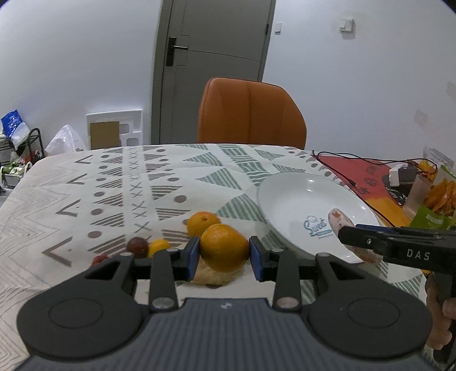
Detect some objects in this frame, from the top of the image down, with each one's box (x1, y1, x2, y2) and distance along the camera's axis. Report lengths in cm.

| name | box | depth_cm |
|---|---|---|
| gray door | [160, 0, 274, 143] | 129.4 |
| brown leather chair | [198, 77, 306, 149] | 71.8 |
| white plastic bag | [45, 125, 87, 156] | 115.2 |
| white plate | [257, 172, 379, 263] | 33.4 |
| red strawberry | [90, 254, 109, 267] | 18.1 |
| brown potato | [190, 259, 243, 286] | 20.0 |

